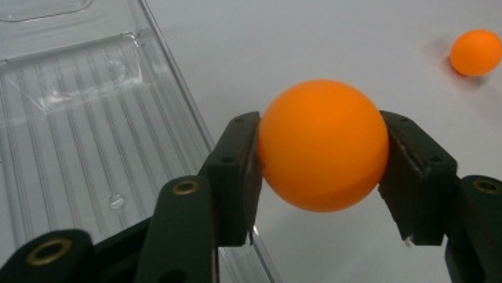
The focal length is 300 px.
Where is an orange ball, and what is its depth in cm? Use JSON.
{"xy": [323, 140], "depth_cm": 6.7}
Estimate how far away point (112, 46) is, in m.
0.218
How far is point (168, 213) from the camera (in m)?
0.061
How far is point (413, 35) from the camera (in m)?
0.289
